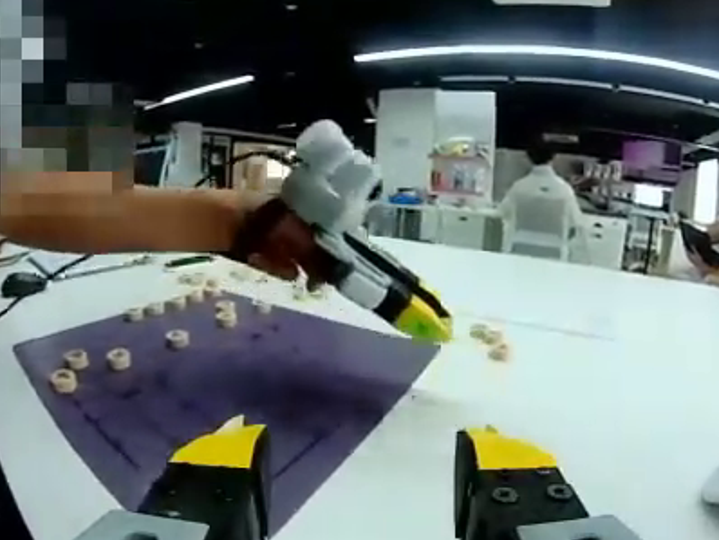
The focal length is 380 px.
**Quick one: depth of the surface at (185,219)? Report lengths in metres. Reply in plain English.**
The surface at (185,219) sits 0.31 meters from the camera.

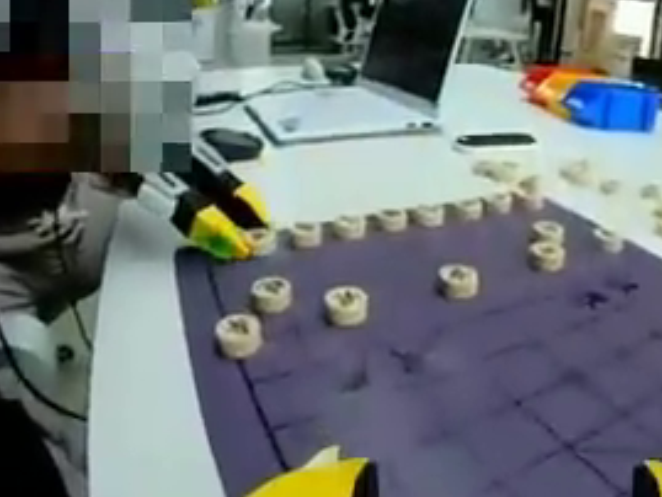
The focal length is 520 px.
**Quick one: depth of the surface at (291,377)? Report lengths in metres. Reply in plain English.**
The surface at (291,377) sits 0.27 meters from the camera.

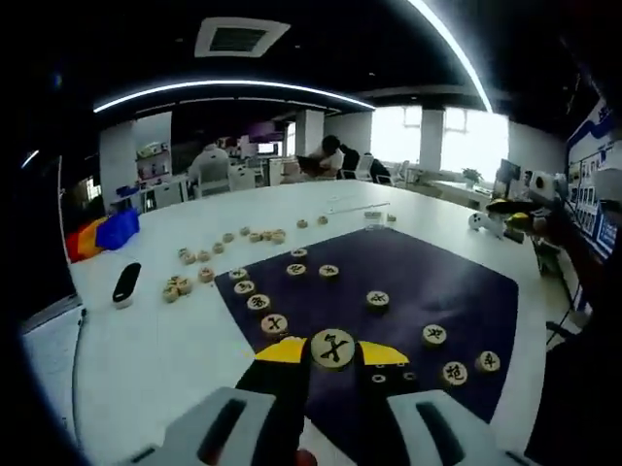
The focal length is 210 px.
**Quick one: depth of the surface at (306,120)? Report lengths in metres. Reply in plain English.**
The surface at (306,120) sits 5.66 meters from the camera.

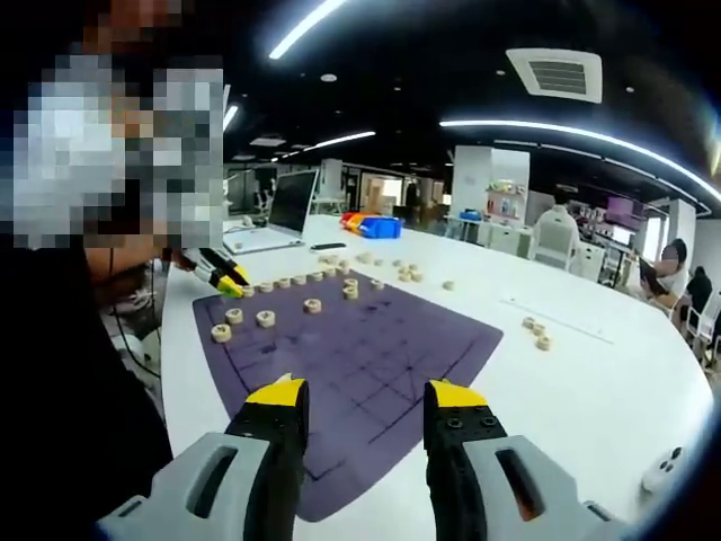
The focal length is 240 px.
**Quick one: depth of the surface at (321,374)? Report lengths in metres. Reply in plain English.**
The surface at (321,374) sits 0.23 meters from the camera.

